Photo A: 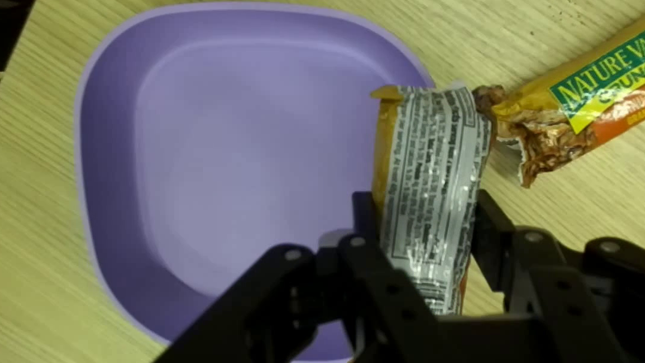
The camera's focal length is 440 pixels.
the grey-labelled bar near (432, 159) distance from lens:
14.8 centimetres
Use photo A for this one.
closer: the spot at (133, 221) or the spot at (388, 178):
the spot at (388, 178)
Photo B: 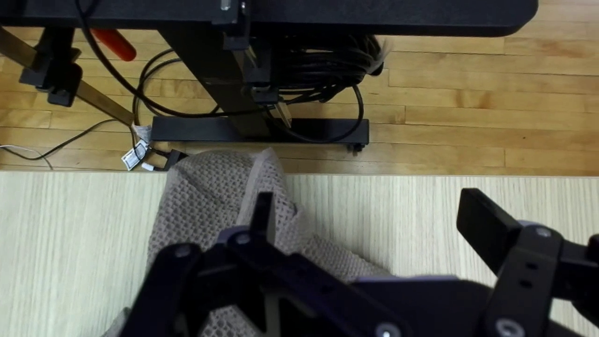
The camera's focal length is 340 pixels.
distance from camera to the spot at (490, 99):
102.7 centimetres
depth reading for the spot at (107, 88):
107.1 centimetres
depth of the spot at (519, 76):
103.5 centimetres
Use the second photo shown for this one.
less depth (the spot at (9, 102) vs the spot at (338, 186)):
the spot at (338, 186)
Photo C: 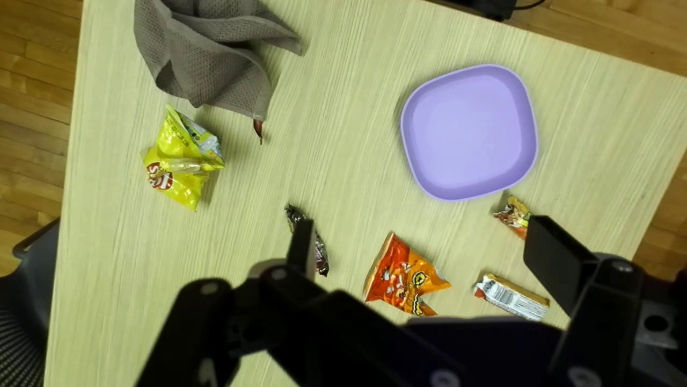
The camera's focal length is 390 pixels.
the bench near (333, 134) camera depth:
59.7 centimetres
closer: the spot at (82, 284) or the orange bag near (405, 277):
the orange bag near (405, 277)
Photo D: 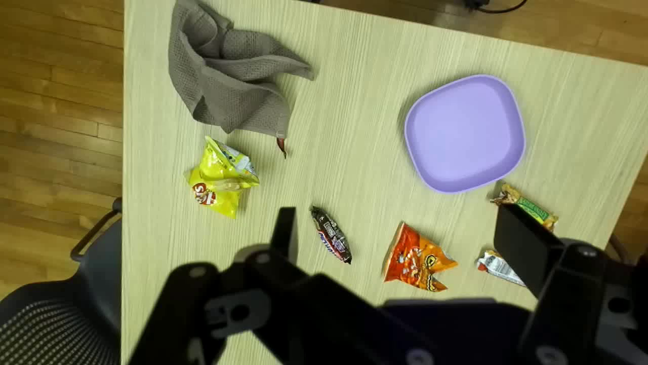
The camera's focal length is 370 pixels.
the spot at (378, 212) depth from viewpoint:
69.0 centimetres
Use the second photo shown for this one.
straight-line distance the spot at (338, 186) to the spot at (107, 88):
104.7 centimetres
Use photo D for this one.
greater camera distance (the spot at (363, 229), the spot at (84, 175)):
the spot at (84, 175)
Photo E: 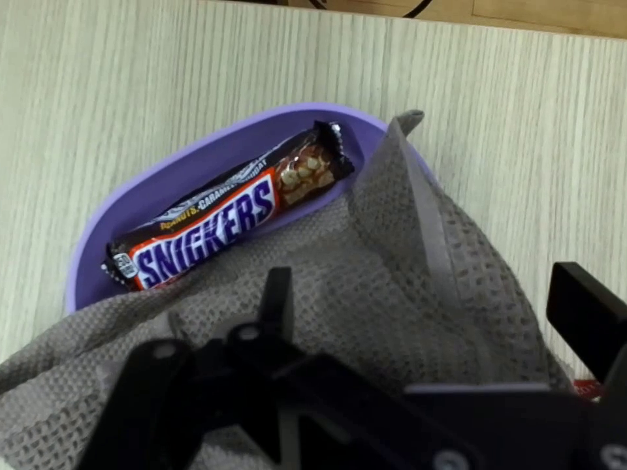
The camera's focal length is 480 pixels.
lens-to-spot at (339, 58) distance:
25.1 centimetres
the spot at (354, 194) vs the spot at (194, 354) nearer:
the spot at (194, 354)
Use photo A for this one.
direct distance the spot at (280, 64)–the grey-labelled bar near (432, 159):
11.4 centimetres
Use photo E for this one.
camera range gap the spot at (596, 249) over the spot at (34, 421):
4.8 centimetres
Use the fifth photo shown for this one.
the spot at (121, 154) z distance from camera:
25.6 centimetres
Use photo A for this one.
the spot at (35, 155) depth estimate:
26.5 centimetres
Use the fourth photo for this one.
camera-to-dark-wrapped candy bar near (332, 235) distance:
68.5 centimetres
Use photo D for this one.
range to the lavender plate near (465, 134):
63.7 centimetres
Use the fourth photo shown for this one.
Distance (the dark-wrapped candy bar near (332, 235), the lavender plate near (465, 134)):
29.6 centimetres
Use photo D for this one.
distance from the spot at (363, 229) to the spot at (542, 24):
103.0 centimetres
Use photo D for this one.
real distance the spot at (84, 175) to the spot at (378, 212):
136.7 centimetres
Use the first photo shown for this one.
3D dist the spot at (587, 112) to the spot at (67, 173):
27.9 centimetres
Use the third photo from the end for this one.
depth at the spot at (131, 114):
60.8 centimetres
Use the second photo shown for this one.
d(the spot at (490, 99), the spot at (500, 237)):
105.4 centimetres
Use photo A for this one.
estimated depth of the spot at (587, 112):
18.8 centimetres
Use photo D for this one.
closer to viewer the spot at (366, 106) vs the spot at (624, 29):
the spot at (366, 106)
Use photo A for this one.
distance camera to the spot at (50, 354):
30.1 centimetres
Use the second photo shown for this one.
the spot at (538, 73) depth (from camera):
103.5 centimetres
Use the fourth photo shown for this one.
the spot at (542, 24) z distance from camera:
122.6 centimetres
